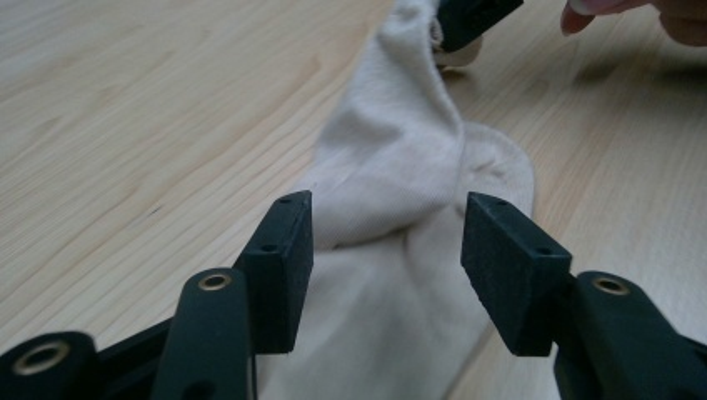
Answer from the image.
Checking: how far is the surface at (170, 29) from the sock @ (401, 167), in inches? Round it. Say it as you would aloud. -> ten inches
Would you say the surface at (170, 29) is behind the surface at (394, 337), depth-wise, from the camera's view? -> yes
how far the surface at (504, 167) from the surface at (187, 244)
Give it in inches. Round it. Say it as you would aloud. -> six inches
